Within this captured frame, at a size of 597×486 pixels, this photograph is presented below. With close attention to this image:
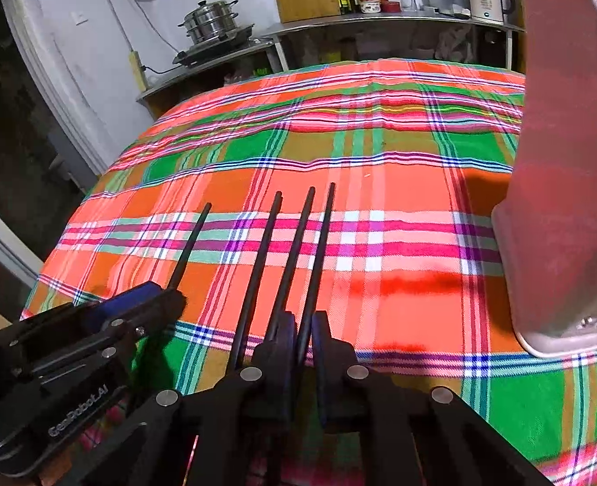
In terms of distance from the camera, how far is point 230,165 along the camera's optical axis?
22.0 centimetres

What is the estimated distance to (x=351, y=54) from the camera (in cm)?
111.4

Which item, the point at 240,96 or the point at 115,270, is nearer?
the point at 115,270

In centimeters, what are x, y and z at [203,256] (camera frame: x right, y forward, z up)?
(-6.2, 17.0, -0.8)

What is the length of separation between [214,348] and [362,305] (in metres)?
0.078

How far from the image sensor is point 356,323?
119 mm

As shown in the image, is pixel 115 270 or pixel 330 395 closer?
pixel 330 395

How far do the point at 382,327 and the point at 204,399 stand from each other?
3.20 inches

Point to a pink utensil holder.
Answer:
(576, 203)

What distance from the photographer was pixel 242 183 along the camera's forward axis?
0.203 meters

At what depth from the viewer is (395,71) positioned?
0.312 meters

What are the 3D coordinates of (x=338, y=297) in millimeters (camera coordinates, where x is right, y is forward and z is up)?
(19, 130, -26)

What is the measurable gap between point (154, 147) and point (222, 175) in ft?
0.654

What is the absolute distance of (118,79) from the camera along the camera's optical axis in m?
0.887

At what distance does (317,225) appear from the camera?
161 mm

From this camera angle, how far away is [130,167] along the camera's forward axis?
1.017 feet

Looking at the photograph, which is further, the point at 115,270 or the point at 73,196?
the point at 73,196

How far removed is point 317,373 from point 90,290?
0.707ft
